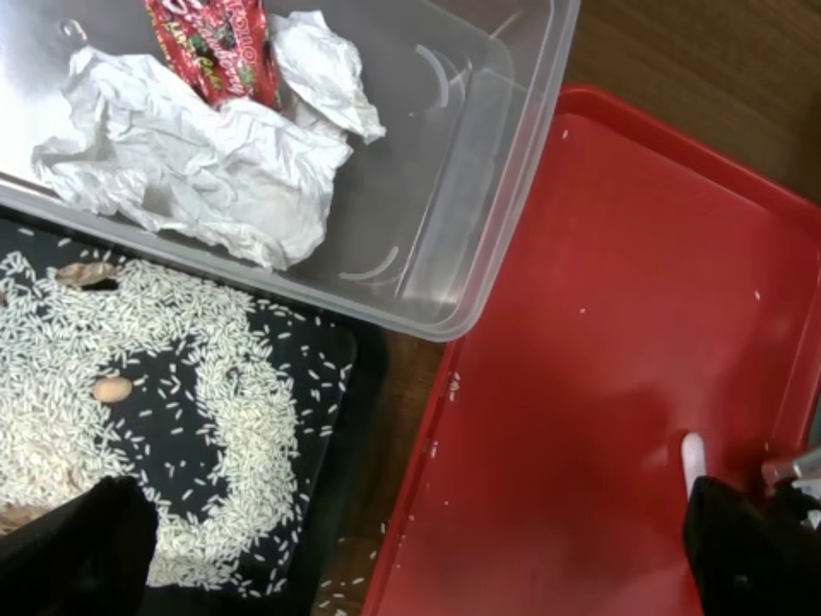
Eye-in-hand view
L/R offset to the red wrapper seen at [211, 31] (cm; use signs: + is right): -10.2
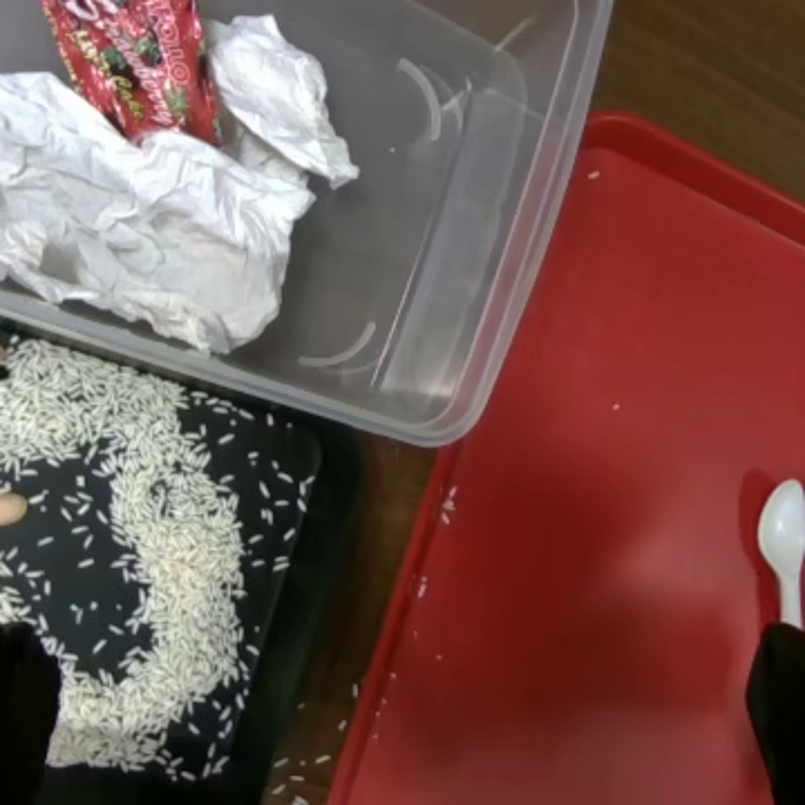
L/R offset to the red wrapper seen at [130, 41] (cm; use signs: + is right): -10.2
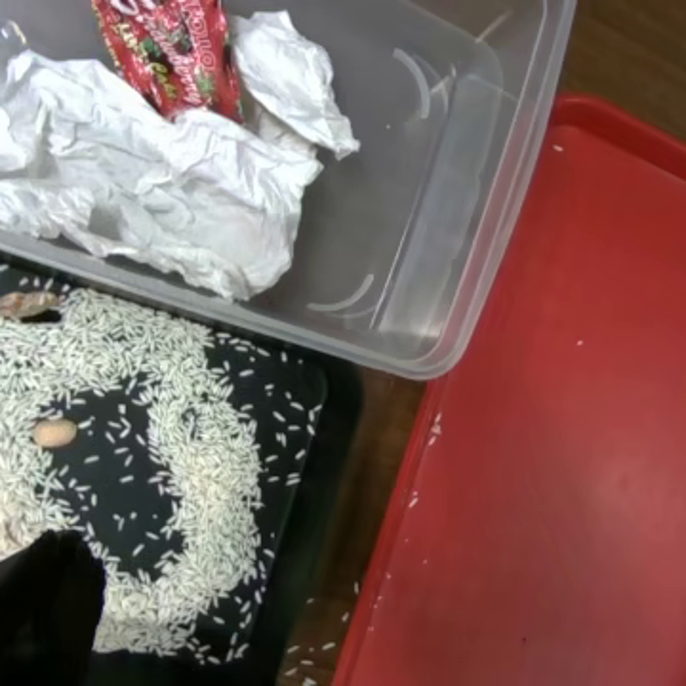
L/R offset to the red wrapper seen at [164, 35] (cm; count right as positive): -10.2
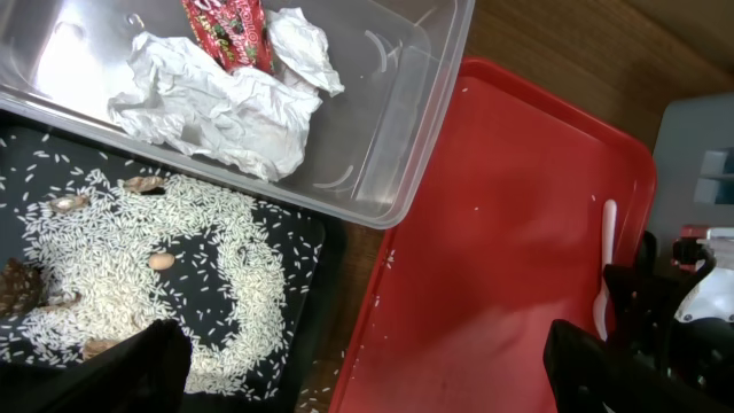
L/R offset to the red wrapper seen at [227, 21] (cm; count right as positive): -10.2
